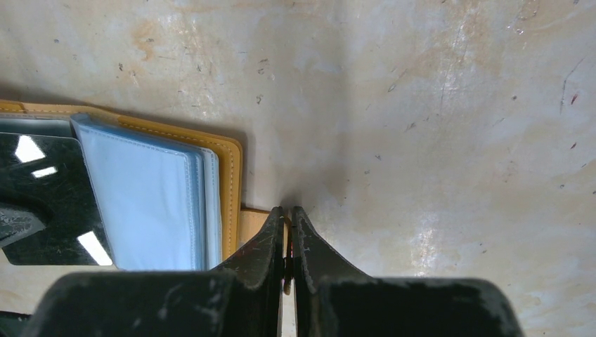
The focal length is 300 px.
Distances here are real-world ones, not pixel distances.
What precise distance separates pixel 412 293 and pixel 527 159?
0.382 feet

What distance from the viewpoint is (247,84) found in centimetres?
12.2

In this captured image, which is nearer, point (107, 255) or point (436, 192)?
point (436, 192)

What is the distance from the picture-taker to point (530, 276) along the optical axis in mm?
146

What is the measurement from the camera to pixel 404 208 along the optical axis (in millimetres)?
139

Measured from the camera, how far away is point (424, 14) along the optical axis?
9.9 cm

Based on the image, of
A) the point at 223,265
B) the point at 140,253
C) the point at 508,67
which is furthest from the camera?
the point at 140,253

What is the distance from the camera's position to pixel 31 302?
0.249m

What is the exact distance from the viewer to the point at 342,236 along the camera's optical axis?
0.502ft

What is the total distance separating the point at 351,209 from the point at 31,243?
0.171 meters

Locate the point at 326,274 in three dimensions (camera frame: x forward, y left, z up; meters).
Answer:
(0.073, -0.007, -0.025)

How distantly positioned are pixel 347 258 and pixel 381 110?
82 mm

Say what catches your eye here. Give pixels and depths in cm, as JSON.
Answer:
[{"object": "worktop", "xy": [422, 105], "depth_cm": 11.4}, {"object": "card holder", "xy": [228, 169], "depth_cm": 13.6}, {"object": "black card", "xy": [43, 203], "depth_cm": 15.2}]

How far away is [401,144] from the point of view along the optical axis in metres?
0.123

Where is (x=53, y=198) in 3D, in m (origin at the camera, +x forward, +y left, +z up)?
(0.151, 0.123, -0.014)

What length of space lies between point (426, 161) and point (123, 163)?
131 millimetres

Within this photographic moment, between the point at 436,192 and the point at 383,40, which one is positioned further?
the point at 436,192

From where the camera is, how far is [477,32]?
0.099 m
